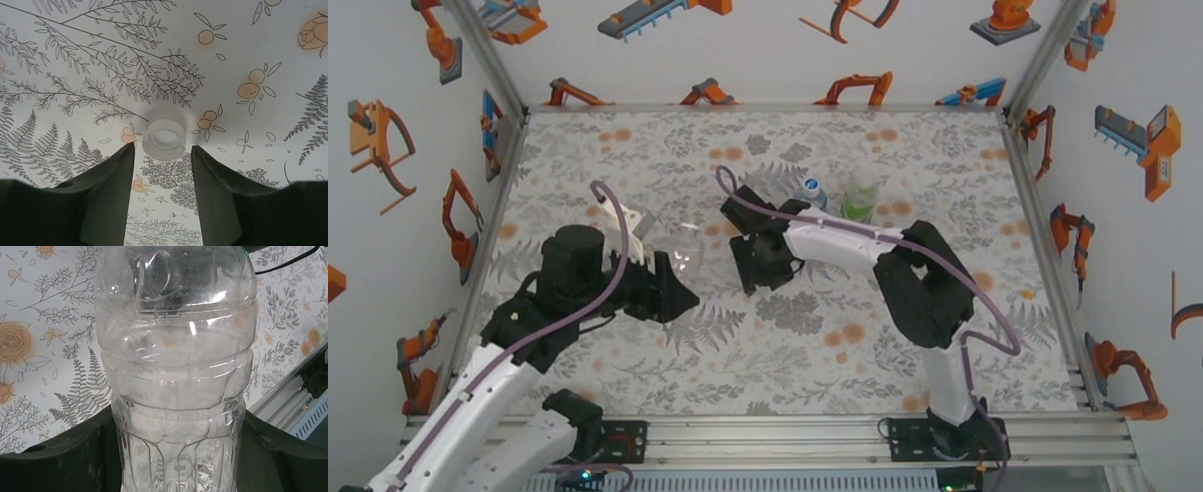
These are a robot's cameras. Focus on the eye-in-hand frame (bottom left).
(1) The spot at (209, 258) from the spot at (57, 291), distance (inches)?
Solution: 10.5 inches
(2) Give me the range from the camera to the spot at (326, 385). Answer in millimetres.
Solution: 488 millimetres
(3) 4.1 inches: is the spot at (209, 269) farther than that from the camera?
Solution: No
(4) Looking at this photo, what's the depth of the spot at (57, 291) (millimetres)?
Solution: 300 millimetres
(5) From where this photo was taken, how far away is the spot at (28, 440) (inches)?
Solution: 10.8 inches
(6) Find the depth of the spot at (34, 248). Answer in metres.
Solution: 0.294 metres
